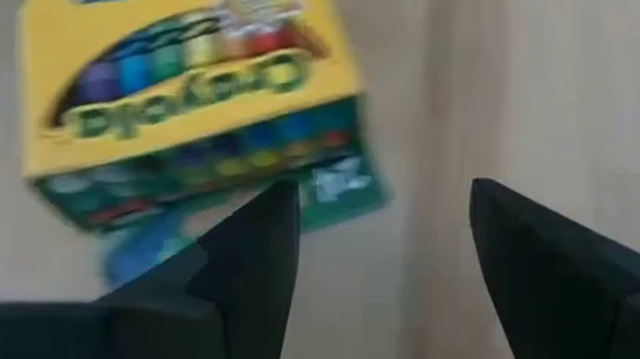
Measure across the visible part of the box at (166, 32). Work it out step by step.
Physical span ≈ 7.2 cm
Endpoints: (20, 61), (331, 0)
Apparent span = √((331 - 20)² + (61 - 0)²) = 317 px
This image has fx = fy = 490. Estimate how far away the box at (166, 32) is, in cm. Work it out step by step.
Distance from the camera = focal length · physical span / apparent span = 490 · 7.2 / 317 = 11.1 cm
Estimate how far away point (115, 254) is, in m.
0.12
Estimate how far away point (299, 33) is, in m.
0.11
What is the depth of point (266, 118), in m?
0.10
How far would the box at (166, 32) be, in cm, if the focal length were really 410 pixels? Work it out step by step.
Distance from the camera = focal length · physical span / apparent span = 410 · 7.2 / 317 = 9.3 cm
